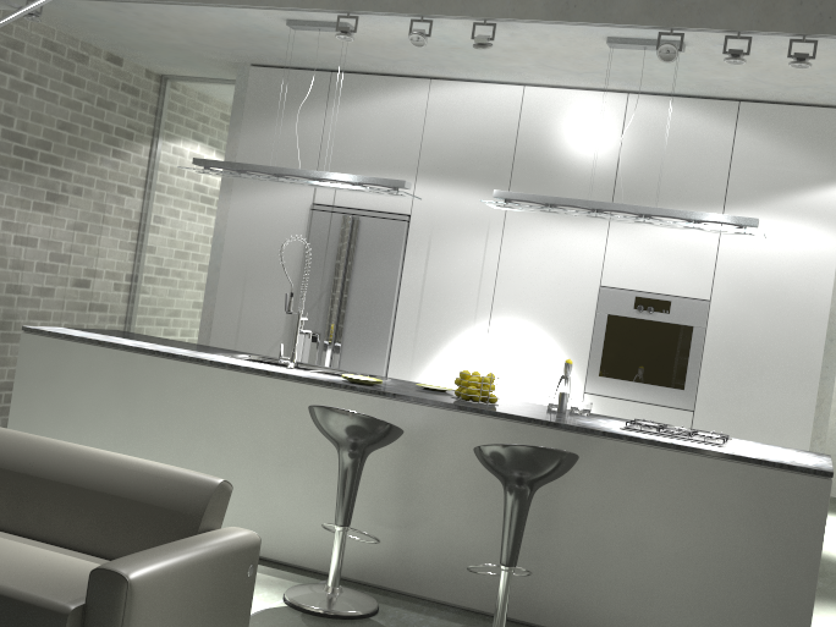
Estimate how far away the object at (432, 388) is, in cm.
598.9
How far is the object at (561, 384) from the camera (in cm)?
573.7
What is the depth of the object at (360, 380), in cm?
569.9
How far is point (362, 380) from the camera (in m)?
5.691
